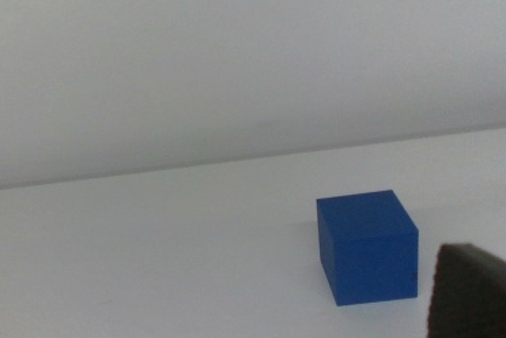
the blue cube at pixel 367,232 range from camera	0.371 metres
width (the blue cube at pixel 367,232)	0.063 metres
